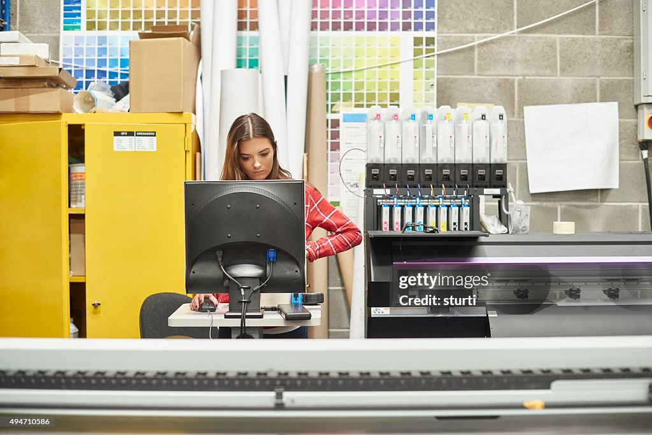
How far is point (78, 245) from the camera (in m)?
3.39
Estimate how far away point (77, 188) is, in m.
3.37
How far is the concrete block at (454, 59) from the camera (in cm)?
383.0
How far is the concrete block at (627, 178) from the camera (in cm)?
386.1
